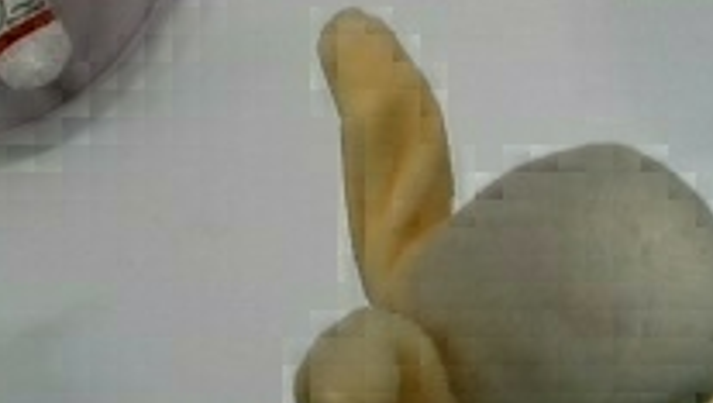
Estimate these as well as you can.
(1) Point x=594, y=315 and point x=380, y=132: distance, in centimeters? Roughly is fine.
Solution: 5
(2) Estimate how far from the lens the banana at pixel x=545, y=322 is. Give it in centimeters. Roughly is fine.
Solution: 14
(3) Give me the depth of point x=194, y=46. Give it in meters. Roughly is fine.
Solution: 0.49
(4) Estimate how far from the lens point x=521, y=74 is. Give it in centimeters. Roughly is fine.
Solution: 50
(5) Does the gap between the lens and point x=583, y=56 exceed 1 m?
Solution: No.
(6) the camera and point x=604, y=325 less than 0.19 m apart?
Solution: Yes.
